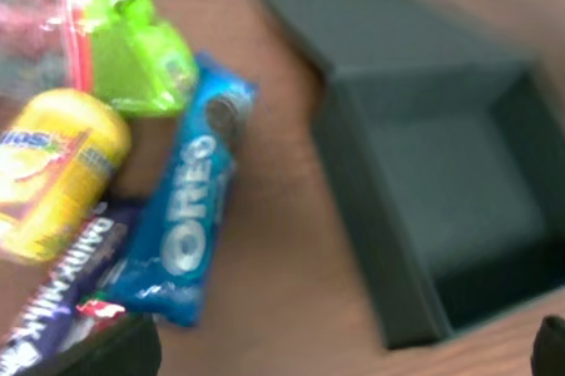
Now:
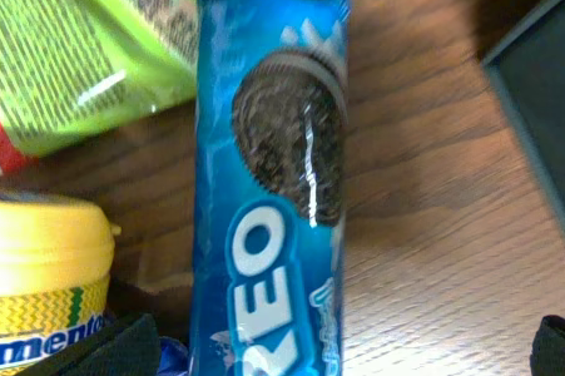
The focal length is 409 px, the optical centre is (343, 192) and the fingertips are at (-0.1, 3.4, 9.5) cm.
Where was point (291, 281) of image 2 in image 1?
[212, 166]
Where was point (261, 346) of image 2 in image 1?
[193, 185]
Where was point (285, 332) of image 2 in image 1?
[204, 185]
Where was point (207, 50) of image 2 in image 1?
[199, 89]
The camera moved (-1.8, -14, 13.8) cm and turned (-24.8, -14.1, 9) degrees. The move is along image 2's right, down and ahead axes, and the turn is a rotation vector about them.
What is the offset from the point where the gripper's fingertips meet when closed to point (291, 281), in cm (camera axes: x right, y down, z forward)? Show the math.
Same point in image 1: (212, 166)
Lens distortion: small
Corrected for the turn = (212, 166) rotated by (24.8, 14.1, -9) degrees = (292, -7)
Parallax in y = -7 − 281 = -288 px
Pixels from centre = -7 − 192 = -199 px
Depth = (focal length × move down − pixels from centre × move ahead) / parallax = (409 × (-14) − (-199) × 13.8) / (-288) = (-5726 − (-2746.2)) / (-288) = -2979.8 / (-288) = 10.3 cm
Right of the camera = (x − centre x) × depth / focal length = (291 − 343) × 10.3 / 409 = -1.3 cm
Down from the camera = (y − centre y) × depth / focal length = (281 − 192) × 10.3 / 409 = 2.2 cm
From the fingertips = (right, down, depth) − fingertips = (-1.3, 2.2, 10.3) − (-0.1, 3.4, 9.5) = (-1.2, -1.2, 0.8) cm
Between the fingers? maybe
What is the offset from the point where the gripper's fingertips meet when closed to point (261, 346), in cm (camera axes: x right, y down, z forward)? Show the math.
Same point in image 1: (193, 185)
Lens distortion: small
Corrected for the turn = (193, 185) rotated by (24.8, 14.1, -9) degrees = (278, 18)
Parallax in y = 18 − 346 = -328 px
Pixels from centre = 18 − 192 = -174 px
Depth = (focal length × move down − pixels from centre × move ahead) / parallax = (409 × (-14) − (-174) × 13.8) / (-328) = (-5726 − (-2401.2)) / (-328) = -3324.8 / (-328) = 10.1 cm
Right of the camera = (x − centre x) × depth / focal length = (261 − 343) × 10.1 / 409 = -2.0 cm
Down from the camera = (y − centre y) × depth / focal length = (346 − 192) × 10.1 / 409 = 3.8 cm
From the fingertips = (right, down, depth) − fingertips = (-2.0, 3.8, 10.1) − (-0.1, 3.4, 9.5) = (-1.9, 0.4, 0.6) cm
Between the fingers? yes
